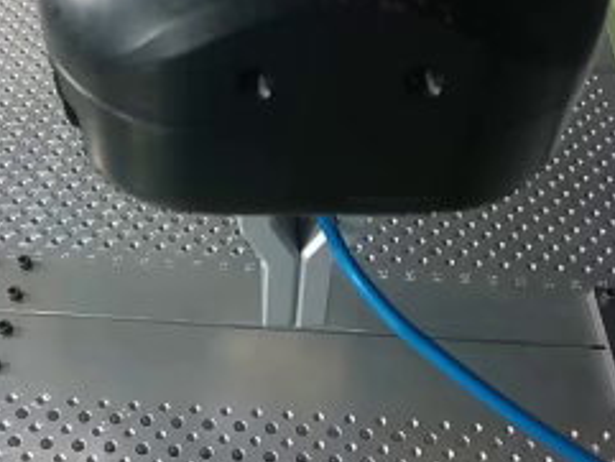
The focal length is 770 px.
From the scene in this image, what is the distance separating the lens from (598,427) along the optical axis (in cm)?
50.9

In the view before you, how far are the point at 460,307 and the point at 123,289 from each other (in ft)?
0.798

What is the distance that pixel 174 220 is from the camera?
605 millimetres

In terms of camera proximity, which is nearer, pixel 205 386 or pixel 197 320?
pixel 205 386

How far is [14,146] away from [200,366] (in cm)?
27.7

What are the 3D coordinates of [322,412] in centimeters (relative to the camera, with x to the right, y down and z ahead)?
(1.0, 11.7, 49.7)

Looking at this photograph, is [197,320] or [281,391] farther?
[197,320]

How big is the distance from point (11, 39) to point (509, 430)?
0.578 meters

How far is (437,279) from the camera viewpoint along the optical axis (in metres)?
0.584

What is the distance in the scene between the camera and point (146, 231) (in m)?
0.593

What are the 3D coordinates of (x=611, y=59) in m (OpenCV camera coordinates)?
(0.290, -0.163, 0.794)

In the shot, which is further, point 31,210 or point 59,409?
point 31,210

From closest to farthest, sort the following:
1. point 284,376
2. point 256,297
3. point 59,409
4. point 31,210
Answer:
point 59,409 < point 284,376 < point 256,297 < point 31,210

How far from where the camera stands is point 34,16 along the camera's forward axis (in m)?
0.781

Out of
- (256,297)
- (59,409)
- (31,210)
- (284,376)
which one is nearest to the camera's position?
(59,409)

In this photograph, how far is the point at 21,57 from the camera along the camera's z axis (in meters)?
0.732

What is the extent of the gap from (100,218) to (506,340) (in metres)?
0.316

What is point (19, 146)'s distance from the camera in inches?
25.50

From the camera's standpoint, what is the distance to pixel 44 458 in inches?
17.97

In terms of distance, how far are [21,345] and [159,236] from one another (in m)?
0.136

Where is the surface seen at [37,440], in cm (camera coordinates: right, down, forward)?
(-16.8, 13.0, 46.4)

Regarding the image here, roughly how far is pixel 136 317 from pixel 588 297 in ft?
1.071

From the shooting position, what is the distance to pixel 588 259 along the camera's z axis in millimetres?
610
